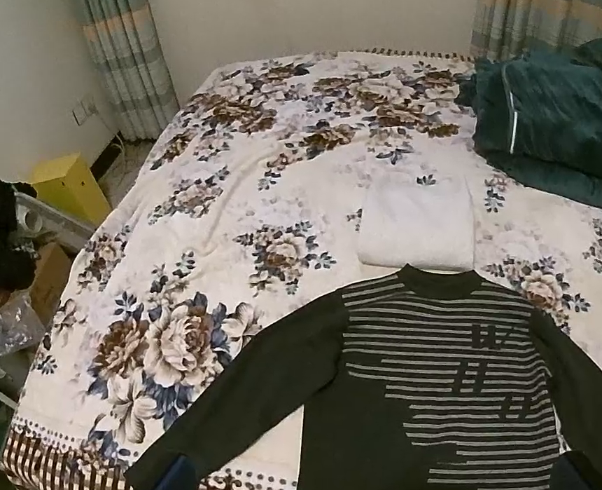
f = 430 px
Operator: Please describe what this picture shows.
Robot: The picture shows a bed with a floral cover, on which a dark striped long-sleeved top, a folded white item and a dark green bundle of fabric have been placed, with curtains in the background.
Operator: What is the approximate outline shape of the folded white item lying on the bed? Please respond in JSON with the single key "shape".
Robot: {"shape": "rectangular"}
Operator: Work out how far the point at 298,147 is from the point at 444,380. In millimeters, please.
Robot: 768
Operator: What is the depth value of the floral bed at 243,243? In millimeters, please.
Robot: 990
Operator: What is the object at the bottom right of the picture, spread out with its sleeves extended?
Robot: It is a dark long-sleeved top with light stripes across the front.
